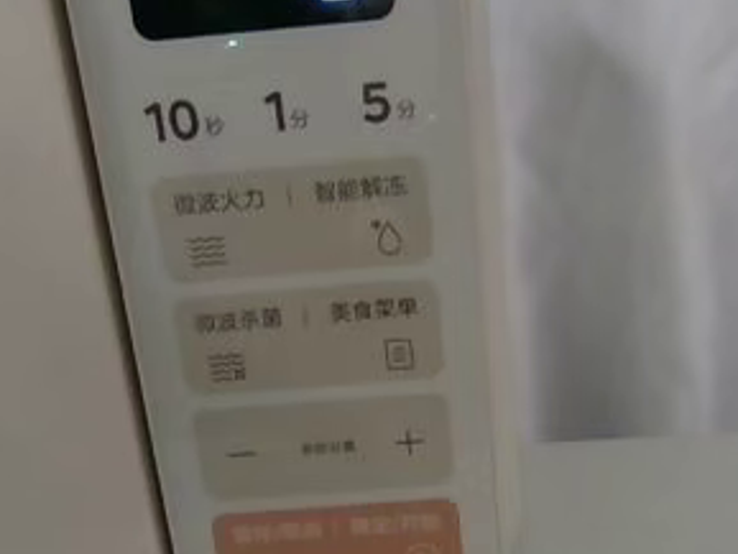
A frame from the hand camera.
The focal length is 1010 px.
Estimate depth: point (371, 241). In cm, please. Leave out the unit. 21.8
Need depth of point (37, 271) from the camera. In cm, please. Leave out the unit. 22.8
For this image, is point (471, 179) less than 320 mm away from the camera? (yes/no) Yes.
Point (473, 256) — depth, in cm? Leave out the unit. 21.8
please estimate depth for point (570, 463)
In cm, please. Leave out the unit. 45.8
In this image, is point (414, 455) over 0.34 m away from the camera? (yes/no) No.
